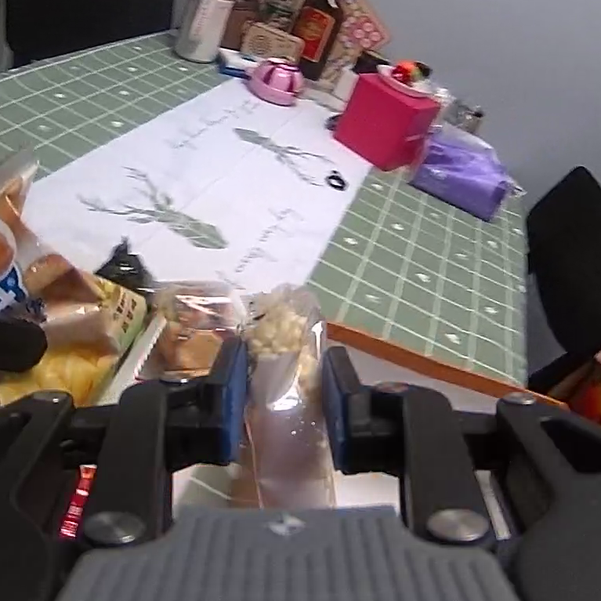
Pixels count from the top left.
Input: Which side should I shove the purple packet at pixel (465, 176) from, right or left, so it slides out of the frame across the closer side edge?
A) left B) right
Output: A
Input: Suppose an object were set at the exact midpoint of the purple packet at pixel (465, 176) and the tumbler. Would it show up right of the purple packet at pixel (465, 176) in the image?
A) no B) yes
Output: A
